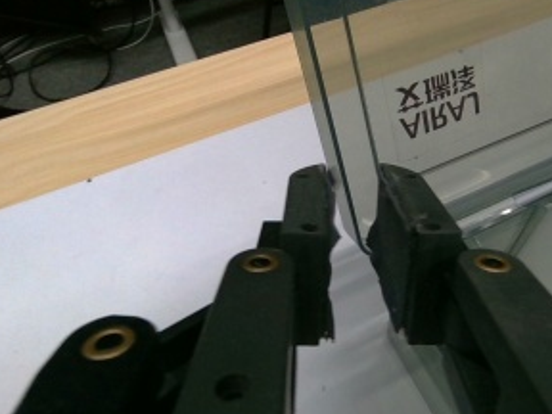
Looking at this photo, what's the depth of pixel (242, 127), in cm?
About 20.2 cm.
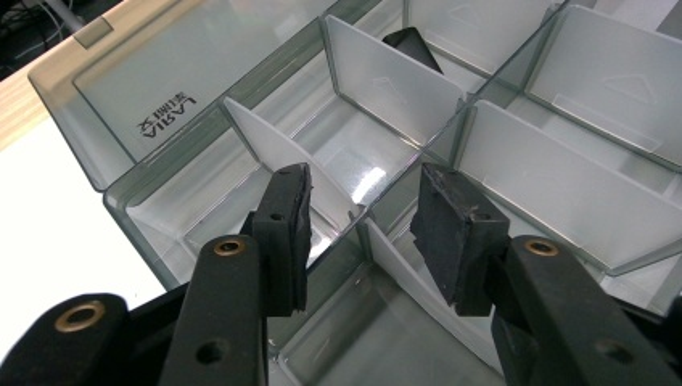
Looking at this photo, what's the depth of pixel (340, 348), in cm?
About 11.5 cm.
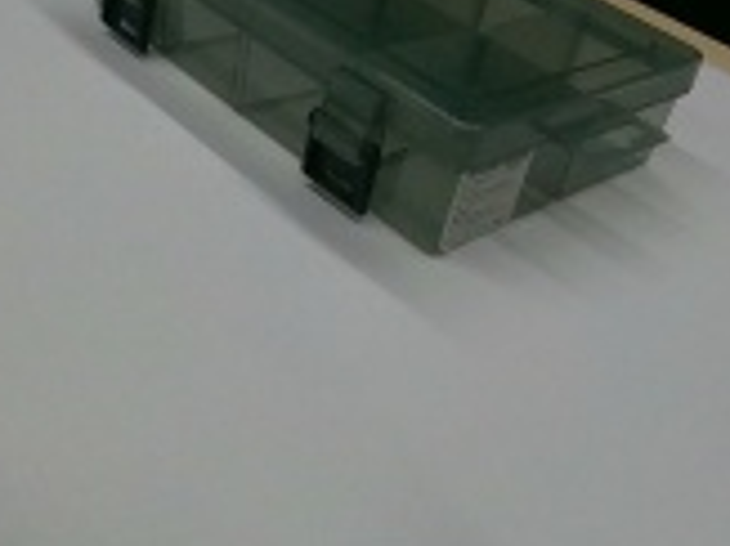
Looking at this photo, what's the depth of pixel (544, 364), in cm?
About 26.6 cm.
